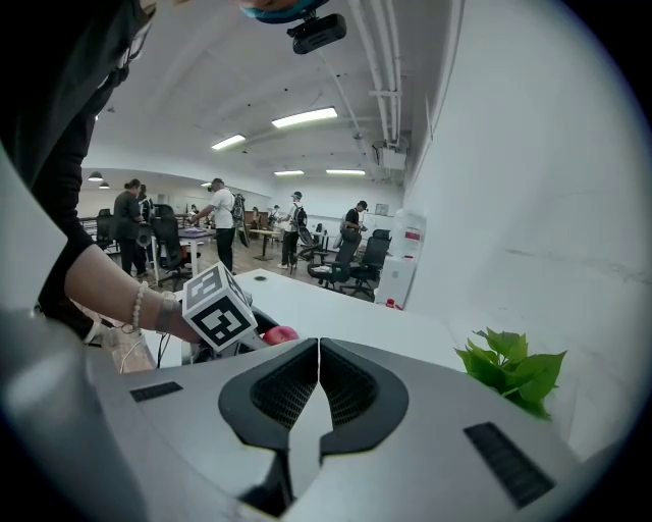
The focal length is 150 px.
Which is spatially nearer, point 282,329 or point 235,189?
point 282,329

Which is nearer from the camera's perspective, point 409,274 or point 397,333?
point 397,333

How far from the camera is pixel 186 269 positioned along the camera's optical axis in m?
1.957

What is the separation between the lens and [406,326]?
0.472 m

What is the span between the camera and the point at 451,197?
2.314 ft

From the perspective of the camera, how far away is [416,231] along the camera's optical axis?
131.3cm

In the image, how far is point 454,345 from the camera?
0.361 meters

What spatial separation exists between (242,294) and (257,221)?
4897 mm

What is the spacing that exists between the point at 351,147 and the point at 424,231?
3472 millimetres

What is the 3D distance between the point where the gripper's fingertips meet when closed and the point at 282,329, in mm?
206

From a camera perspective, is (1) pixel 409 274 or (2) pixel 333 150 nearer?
(1) pixel 409 274

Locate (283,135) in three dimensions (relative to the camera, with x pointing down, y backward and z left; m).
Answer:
(-3.144, -3.166, 1.049)

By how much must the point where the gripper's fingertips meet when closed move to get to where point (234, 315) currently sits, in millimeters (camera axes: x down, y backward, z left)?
(12, -54, 100)

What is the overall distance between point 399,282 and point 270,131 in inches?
171.90

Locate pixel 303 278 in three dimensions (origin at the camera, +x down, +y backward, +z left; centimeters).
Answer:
(35.2, -289.9, 42.9)

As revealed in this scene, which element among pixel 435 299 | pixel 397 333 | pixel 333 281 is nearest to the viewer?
pixel 397 333

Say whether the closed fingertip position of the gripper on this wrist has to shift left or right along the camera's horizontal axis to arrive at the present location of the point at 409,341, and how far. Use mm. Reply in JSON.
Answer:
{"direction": "right", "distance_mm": 256}

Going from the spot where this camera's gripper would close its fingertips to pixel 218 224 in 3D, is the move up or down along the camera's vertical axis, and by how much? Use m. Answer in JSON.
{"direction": "up", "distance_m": 0.584}

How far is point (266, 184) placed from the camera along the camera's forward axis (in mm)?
5012

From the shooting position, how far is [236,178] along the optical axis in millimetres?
4309

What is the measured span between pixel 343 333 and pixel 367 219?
471.0 centimetres

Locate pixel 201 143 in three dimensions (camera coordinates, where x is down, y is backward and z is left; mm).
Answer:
(-3500, -3162, 3712)

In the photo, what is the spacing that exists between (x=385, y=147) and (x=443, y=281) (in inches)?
127.36

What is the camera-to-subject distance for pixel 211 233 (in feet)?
6.333

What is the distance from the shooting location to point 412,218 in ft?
4.318

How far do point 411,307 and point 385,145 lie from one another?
3.213 meters

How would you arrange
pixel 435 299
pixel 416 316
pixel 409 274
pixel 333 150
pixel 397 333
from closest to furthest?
pixel 397 333 < pixel 416 316 < pixel 435 299 < pixel 409 274 < pixel 333 150
